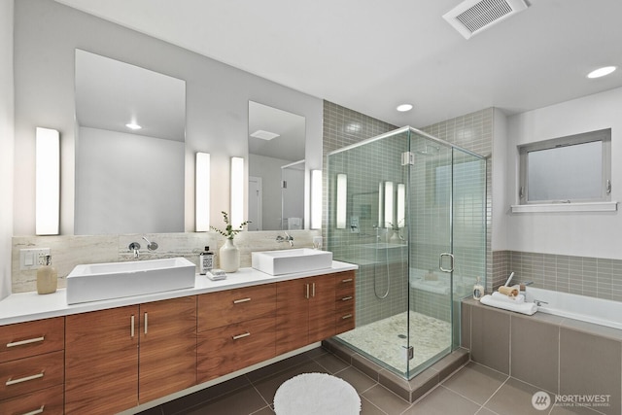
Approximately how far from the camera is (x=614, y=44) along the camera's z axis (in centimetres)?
188

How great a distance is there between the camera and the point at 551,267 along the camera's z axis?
284cm

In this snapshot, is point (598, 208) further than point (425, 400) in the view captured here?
Yes

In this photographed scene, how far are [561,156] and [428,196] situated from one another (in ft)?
5.79

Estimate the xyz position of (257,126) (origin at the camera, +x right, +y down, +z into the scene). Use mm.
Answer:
(-479, -716, 2393)

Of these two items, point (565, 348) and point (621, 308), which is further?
point (621, 308)

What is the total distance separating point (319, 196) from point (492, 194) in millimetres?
1899

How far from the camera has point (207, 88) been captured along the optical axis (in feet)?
7.06

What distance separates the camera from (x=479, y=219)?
2.92 m

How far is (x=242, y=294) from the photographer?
175 cm

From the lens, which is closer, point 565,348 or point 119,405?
point 119,405

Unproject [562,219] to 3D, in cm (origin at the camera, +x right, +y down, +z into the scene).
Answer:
(260, 12, 279)

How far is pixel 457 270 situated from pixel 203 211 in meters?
2.41

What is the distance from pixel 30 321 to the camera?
3.81 ft

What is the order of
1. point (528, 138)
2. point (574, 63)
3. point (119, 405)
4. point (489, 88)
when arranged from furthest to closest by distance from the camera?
point (528, 138)
point (489, 88)
point (574, 63)
point (119, 405)

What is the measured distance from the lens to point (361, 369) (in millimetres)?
2338

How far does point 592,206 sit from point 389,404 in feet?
8.73

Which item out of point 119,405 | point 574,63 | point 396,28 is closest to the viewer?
point 119,405

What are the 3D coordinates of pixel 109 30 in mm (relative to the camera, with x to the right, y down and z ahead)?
(-1328, -1164, 1775)

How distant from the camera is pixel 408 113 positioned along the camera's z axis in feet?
10.6

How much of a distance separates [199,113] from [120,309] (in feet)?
4.81

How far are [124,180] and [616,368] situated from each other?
3.54 meters

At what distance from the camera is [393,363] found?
2.25 meters
